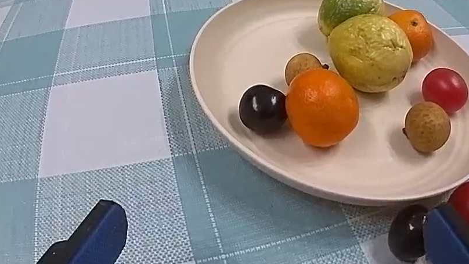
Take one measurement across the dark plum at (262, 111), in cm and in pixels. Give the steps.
Real span ≈ 2.6 cm
Edges: (262, 84), (262, 135)
Span in the image = 135 - 84 = 51 px
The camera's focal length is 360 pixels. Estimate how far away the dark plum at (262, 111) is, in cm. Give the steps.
Distance from the camera = focal length * real span / span in the image = 360 * 2.6 / 51 = 18.4 cm
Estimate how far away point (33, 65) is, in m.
0.224
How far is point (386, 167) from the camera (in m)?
0.186
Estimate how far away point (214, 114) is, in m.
0.184
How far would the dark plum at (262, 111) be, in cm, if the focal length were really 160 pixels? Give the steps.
Distance from the camera = focal length * real span / span in the image = 160 * 2.6 / 51 = 8.2 cm
